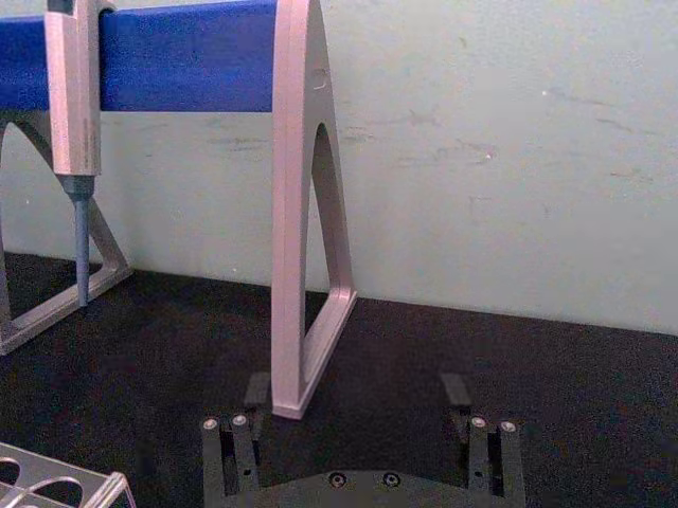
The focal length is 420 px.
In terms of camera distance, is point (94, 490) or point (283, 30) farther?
point (283, 30)

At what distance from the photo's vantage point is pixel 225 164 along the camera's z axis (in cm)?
43.9

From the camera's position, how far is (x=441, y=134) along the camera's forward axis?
36.7cm

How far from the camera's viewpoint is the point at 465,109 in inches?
13.91

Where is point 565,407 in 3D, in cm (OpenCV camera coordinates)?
(16.4, 11.1, 29.7)

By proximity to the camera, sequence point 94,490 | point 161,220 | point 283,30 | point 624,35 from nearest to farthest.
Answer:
point 94,490 → point 283,30 → point 624,35 → point 161,220

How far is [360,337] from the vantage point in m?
0.379

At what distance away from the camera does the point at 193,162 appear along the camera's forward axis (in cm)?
44.8

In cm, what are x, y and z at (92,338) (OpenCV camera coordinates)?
(-23.3, 8.0, 39.6)

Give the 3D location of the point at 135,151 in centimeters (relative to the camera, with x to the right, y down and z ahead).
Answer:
(-22.4, -11.4, 46.2)

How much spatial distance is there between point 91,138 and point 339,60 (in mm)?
209

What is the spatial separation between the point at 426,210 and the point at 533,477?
9.21 inches

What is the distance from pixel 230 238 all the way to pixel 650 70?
0.412 metres

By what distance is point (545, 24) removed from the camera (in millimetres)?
315

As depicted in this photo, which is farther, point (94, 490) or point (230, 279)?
point (230, 279)

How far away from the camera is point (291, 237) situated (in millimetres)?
270

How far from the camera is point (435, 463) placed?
0.261 m

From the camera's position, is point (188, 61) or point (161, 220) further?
point (161, 220)

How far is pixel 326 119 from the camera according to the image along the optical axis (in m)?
0.294

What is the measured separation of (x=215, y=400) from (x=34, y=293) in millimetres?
307

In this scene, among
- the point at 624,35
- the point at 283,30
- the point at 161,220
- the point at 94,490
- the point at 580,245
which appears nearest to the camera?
the point at 94,490

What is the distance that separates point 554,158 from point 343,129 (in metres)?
0.185

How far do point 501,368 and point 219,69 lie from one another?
30.7 cm
